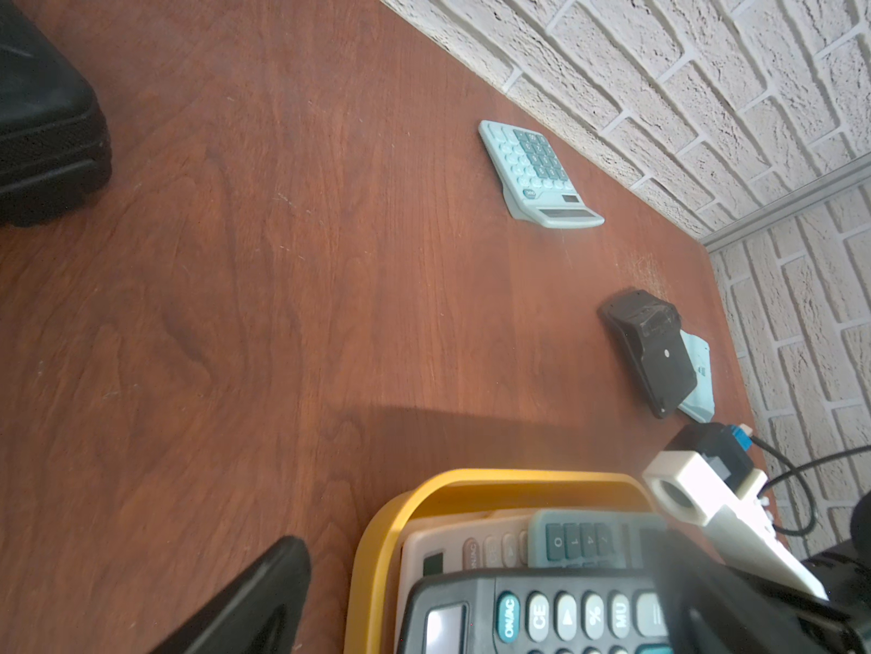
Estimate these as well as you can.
Question: Which way should the end effector shift to line up with the white calculator located at x=541, y=196, left or right?
[A] right
[B] left
Answer: [A] right

Question: How far would my fingertips travel in a straight line to get to the black calculator located at x=476, y=611?
[A] 159 mm
[B] 92 mm
Answer: [B] 92 mm

Question: How far to go forward till I'm level with the white calculator located at x=541, y=196?
[A] 367 mm
[B] 179 mm
[C] 88 mm
[D] 752 mm
Answer: [A] 367 mm

